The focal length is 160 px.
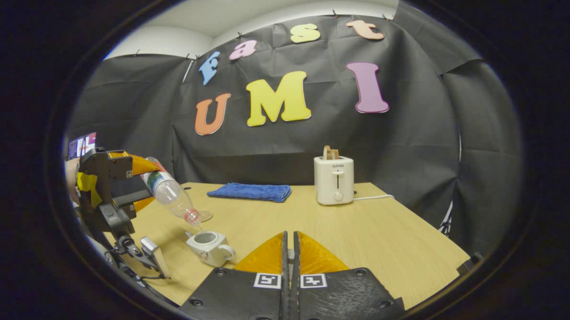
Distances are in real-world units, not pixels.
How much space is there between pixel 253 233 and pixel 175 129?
117.2 cm

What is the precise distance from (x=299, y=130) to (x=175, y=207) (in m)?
0.612

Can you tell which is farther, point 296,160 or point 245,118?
point 245,118

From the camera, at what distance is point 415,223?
228 millimetres

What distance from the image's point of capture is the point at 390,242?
20.0cm

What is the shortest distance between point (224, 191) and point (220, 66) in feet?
3.449

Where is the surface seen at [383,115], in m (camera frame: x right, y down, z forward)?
(0.414, -0.222, 0.529)

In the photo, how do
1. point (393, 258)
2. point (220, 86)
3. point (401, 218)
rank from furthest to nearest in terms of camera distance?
point (220, 86), point (401, 218), point (393, 258)

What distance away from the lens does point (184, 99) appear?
1.000 meters

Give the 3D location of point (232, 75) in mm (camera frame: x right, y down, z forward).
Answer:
(-363, -660, 850)

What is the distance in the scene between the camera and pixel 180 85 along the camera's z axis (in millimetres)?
1033

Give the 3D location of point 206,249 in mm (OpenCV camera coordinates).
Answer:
(-113, 140, 159)

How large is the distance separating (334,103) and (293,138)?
26.6 cm

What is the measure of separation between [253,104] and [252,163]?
370mm

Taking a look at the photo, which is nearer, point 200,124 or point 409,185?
point 409,185

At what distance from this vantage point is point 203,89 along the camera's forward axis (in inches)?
37.38

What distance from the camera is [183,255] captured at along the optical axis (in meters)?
0.187

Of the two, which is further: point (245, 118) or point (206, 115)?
point (206, 115)

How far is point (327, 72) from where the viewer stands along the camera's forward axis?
61.5 cm

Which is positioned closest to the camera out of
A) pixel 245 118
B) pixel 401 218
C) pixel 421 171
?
pixel 401 218

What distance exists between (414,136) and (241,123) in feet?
2.848

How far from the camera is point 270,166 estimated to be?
75.3 centimetres

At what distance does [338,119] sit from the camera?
0.614 m
